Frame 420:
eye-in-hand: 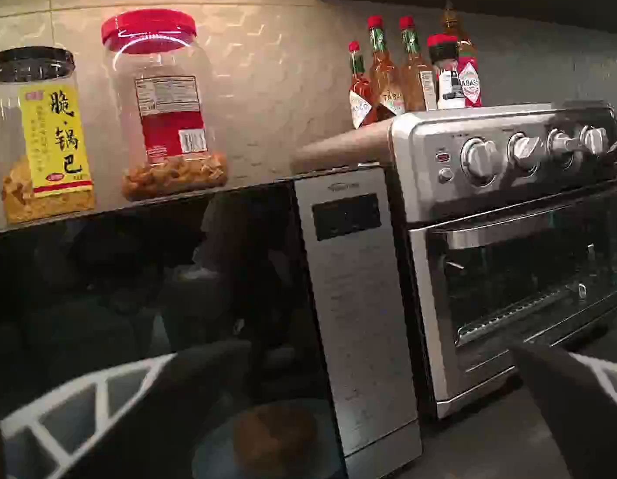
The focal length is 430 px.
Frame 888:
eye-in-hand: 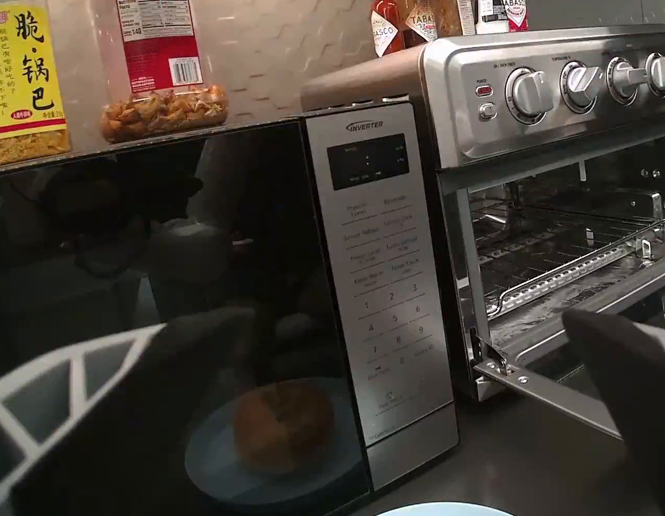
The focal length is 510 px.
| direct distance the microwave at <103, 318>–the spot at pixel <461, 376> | 12.2 inches. |
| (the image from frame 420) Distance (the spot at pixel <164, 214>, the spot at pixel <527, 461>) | 15.5 inches. |
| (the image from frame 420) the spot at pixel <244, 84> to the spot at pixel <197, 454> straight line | 22.3 inches. |
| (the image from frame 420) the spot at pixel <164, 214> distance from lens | 11.6 inches. |
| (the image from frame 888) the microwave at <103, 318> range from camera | 11.7 inches. |
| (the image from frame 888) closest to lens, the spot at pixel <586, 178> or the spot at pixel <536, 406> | The spot at pixel <536, 406>. |
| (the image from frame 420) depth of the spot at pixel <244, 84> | 27.7 inches. |
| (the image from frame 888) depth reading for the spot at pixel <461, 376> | 18.4 inches. |
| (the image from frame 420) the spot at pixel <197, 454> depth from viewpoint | 12.5 inches. |
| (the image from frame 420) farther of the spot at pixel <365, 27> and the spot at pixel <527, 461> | The spot at pixel <365, 27>. |
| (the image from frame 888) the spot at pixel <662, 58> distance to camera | 18.5 inches. |
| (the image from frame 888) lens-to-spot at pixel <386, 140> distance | 13.8 inches. |
